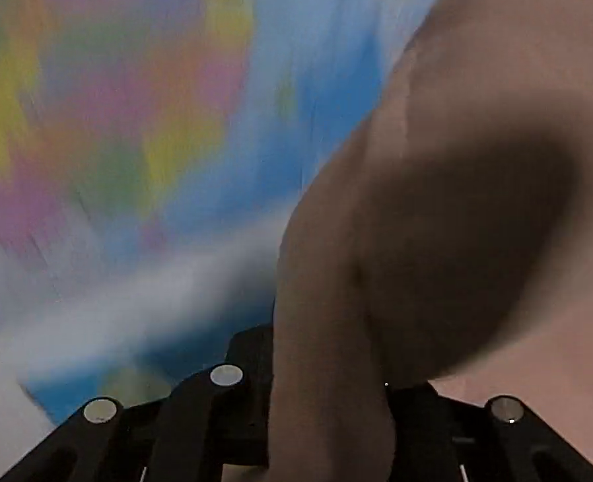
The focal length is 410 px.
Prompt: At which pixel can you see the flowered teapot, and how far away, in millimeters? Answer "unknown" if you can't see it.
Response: unknown

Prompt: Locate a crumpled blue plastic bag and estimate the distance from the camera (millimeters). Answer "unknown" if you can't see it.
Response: unknown

